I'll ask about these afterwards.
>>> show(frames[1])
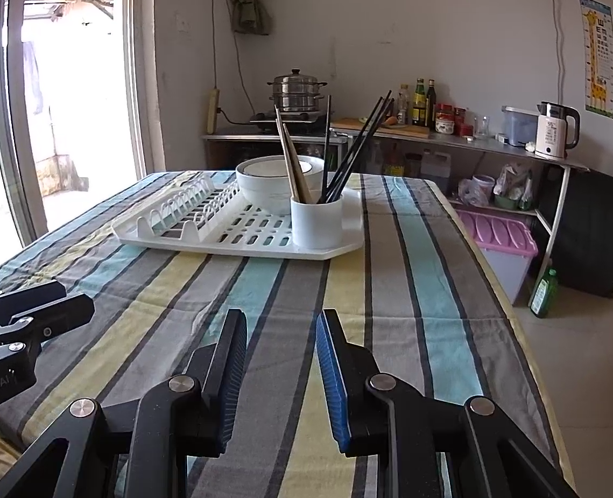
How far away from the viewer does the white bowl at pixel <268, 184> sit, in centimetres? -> About 49cm.
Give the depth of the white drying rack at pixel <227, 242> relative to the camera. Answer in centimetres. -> About 45cm.
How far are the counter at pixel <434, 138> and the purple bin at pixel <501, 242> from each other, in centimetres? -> About 54cm.
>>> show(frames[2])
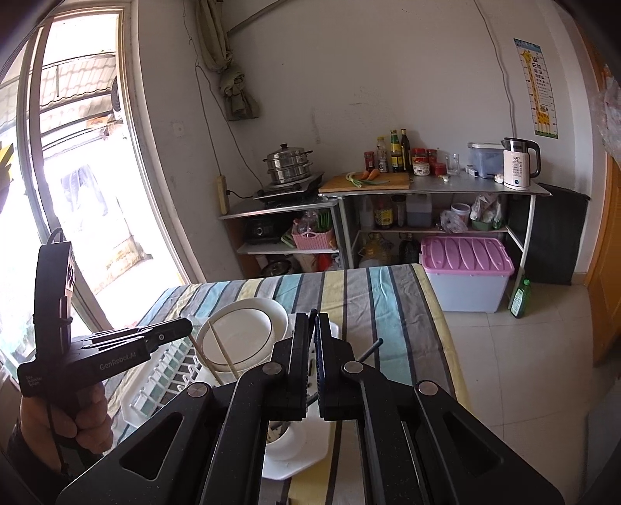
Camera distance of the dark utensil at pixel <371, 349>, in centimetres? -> About 33cm.
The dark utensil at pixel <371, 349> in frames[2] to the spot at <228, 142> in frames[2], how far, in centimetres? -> About 152cm.
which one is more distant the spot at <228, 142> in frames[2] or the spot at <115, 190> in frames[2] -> The spot at <115, 190> in frames[2].
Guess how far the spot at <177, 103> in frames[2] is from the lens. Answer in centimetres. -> About 96cm.
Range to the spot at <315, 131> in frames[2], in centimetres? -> About 138cm.
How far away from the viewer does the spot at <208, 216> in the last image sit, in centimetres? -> About 130cm.
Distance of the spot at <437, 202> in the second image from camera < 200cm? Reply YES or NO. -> YES.
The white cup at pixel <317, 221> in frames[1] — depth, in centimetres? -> About 41cm.
